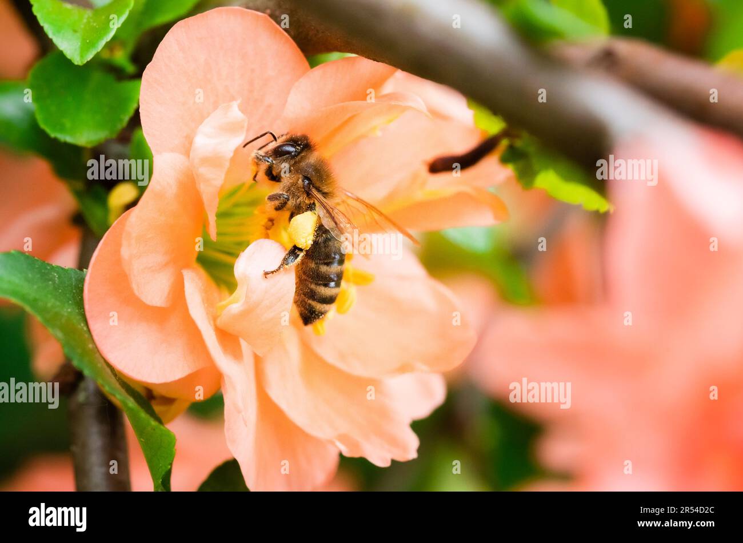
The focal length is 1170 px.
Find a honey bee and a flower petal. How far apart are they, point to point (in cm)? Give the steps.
Honey bee: at (324, 205), depth ~ 8.7 cm
Flower petal: at (256, 411), depth ~ 7.8 cm
Difference across the image ~ 1.5 cm
Depth difference = 8.7 - 7.8 = 0.9 cm
Distance = sqrt(difference across the image**2 + depth difference**2) = sqrt(1.5**2 + 0.9**2) = 1.7 cm
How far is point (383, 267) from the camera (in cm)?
9.0
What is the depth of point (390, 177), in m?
0.08
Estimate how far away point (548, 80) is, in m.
0.07
